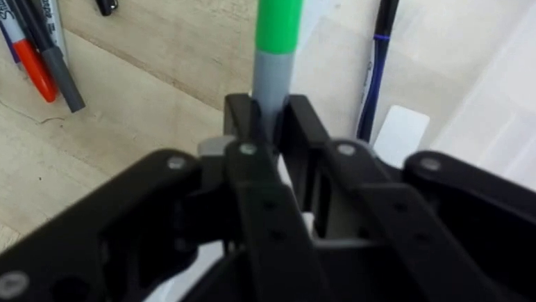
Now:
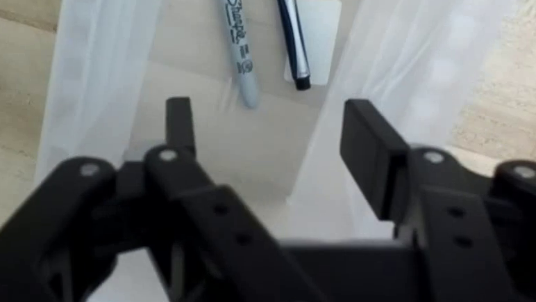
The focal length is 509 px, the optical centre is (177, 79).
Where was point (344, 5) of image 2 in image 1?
[431, 121]
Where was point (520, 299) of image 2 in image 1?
on the gripper
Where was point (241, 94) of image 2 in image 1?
hidden
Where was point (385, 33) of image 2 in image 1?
[463, 152]
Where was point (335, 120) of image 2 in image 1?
hidden
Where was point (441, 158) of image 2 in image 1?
on the gripper
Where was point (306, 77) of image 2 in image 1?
hidden
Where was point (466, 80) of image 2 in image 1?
out of view
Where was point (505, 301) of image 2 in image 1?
on the gripper
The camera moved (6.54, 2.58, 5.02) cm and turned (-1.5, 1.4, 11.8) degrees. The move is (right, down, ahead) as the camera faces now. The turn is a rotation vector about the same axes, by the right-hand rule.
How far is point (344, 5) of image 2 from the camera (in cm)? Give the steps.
Match in image 1: (431, 121)
Lens distortion: small
With the camera's turn undone = (431, 121) rotated by (1.5, -1.4, -11.8) degrees = (417, 56)
Parallax in x = 417 - 344 = 73 px
Pixels from centre = 417 - 177 = 240 px
Depth = (focal length · move right - pixels from centre · move ahead) / parallax = (509 · 6.54 - 240 · 5.02) / 73 = (3328.86 - 1204.8) / 73 = 2124.06 / 73 = 29.1 cm
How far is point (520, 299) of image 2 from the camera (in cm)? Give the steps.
Match in image 1: it moves with the camera, so can't triangulate
Estimated depth ≈ 7.3 cm
